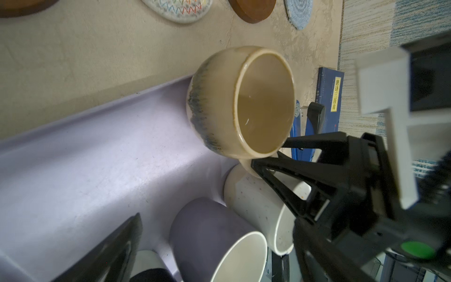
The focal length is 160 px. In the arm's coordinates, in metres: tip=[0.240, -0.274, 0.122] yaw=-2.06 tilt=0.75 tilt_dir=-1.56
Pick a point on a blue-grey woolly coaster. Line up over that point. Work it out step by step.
Blue-grey woolly coaster: at (299, 21)
Going straight down, the gripper lands at: (159, 175)
Offset right in the picture ~ 0.270 m
Offset up in the picture ~ 0.224 m
Picture right, in the arm's axes = (cos(yaw), sin(yaw)) = (cos(-2.06), sin(-2.06)) = (-0.470, -0.883)
Picture up, in the arm's axes = (-sin(yaw), cos(yaw)) = (0.883, -0.470)
Move = offset right * picture right + offset up * picture up = 0.270 * (-0.470, -0.883) + 0.224 * (0.883, -0.470) = (0.071, -0.344) m
Goal = tip + move = (0.240, -0.274) + (0.071, -0.344) = (0.311, -0.618) m
Distance to move = sqrt(0.071**2 + (-0.344)**2) = 0.351 m
Lined up already (within 0.02 m)? 0.351 >= 0.02, so no
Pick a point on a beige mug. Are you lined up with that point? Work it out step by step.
Beige mug: at (231, 84)
Going straight down, the gripper lands at: (159, 175)
Offset right in the picture ~ 0.021 m
Offset up in the picture ~ 0.082 m
Picture right, in the arm's axes = (cos(yaw), sin(yaw)) = (cos(-2.06), sin(-2.06)) = (-0.470, -0.883)
Picture up, in the arm's axes = (-sin(yaw), cos(yaw)) = (0.883, -0.470)
Move = offset right * picture right + offset up * picture up = 0.021 * (-0.470, -0.883) + 0.082 * (0.883, -0.470) = (0.063, -0.057) m
Goal = tip + move = (0.240, -0.274) + (0.063, -0.057) = (0.303, -0.331) m
Distance to move = sqrt(0.063**2 + (-0.057)**2) = 0.085 m
Lined up (within 0.02 m)? 0.085 >= 0.02, so no
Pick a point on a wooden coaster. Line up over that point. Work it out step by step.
Wooden coaster: at (252, 11)
Going straight down, the gripper lands at: (159, 175)
Offset right in the picture ~ 0.128 m
Offset up in the picture ~ 0.192 m
Picture right, in the arm's axes = (cos(yaw), sin(yaw)) = (cos(-2.06), sin(-2.06)) = (-0.470, -0.883)
Picture up, in the arm's axes = (-sin(yaw), cos(yaw)) = (0.883, -0.470)
Move = offset right * picture right + offset up * picture up = 0.128 * (-0.470, -0.883) + 0.192 * (0.883, -0.470) = (0.109, -0.203) m
Goal = tip + move = (0.240, -0.274) + (0.109, -0.203) = (0.349, -0.477) m
Distance to move = sqrt(0.109**2 + (-0.203)**2) = 0.230 m
Lined up already (within 0.02 m)? 0.230 >= 0.02, so no
